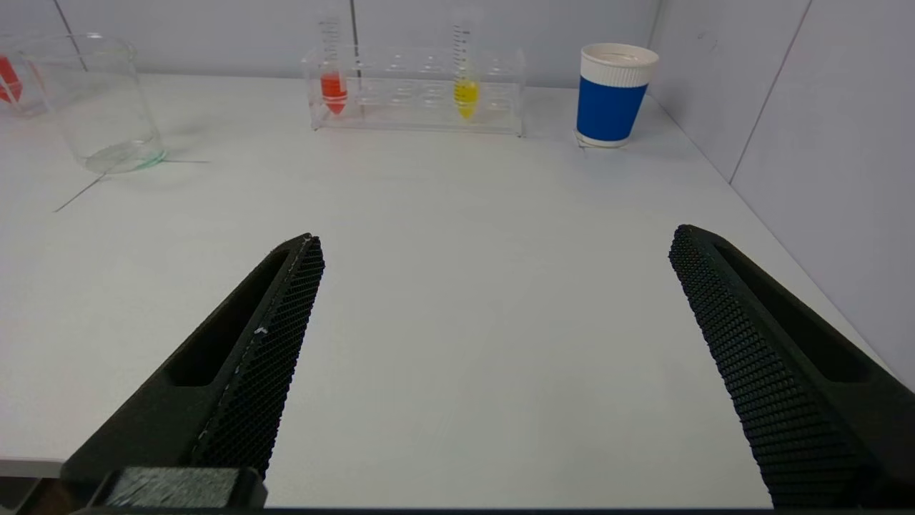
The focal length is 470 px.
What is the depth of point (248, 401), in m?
0.081
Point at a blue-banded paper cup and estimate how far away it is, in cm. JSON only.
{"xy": [617, 65], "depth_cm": 44.5}
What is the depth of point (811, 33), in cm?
35.1
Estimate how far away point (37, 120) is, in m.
0.518
